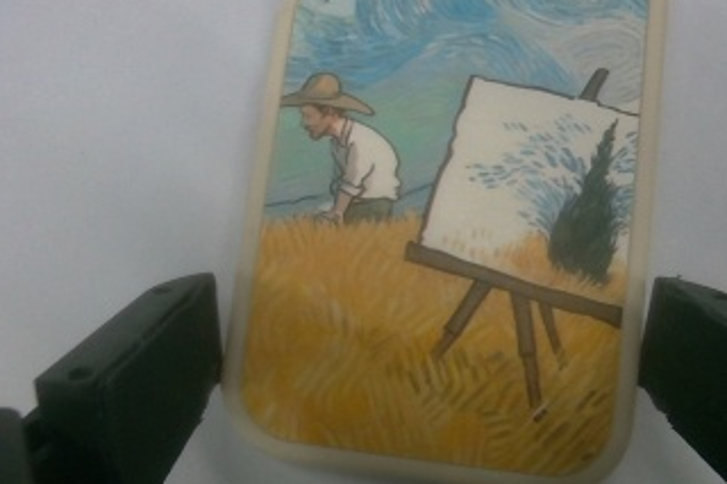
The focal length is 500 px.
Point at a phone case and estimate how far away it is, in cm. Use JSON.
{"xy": [439, 294], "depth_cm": 8.4}
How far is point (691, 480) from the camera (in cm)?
10.7
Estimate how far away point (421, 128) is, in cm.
8.9
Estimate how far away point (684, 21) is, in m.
0.12
